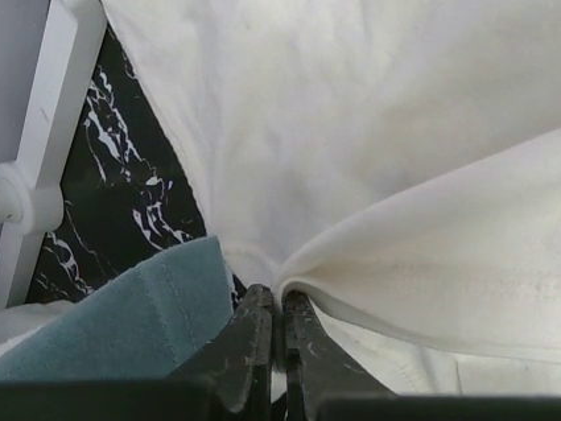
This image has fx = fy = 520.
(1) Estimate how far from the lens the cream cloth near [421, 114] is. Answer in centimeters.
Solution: 19.3 cm
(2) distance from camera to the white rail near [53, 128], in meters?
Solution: 0.341 m
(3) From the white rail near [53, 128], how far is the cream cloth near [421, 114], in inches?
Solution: 9.9 in
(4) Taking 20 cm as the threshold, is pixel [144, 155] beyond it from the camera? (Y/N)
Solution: Y
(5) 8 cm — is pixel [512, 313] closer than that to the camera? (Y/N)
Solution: N
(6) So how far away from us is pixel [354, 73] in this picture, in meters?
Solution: 0.206 m
